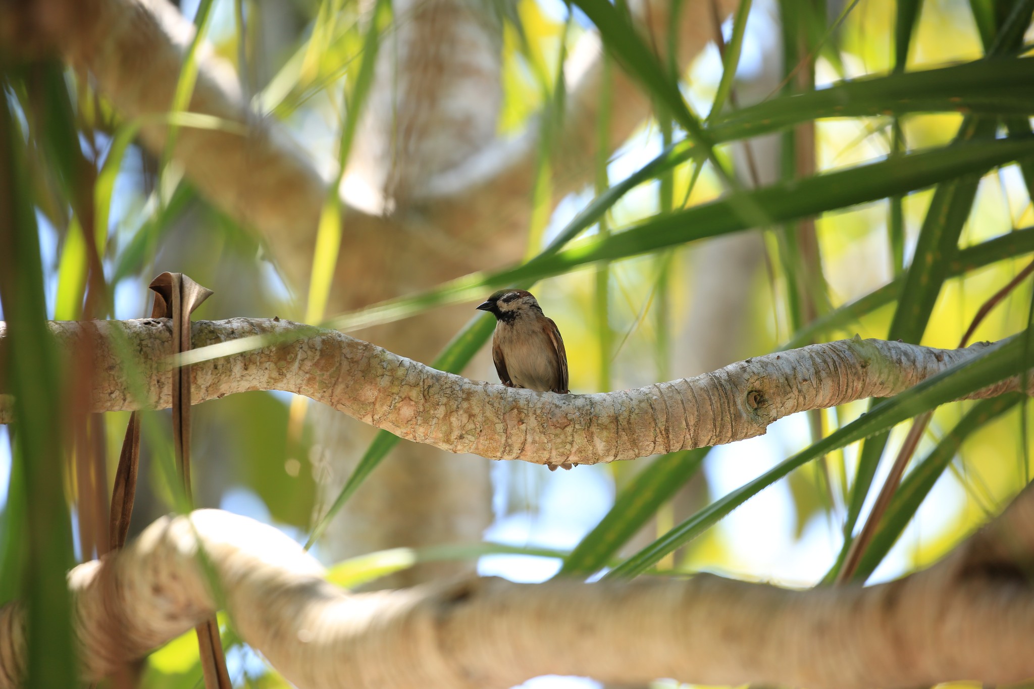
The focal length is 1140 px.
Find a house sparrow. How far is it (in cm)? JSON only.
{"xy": [527, 345], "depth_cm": 77.8}
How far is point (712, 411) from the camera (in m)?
0.452
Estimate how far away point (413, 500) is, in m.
0.765
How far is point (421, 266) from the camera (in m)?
0.749
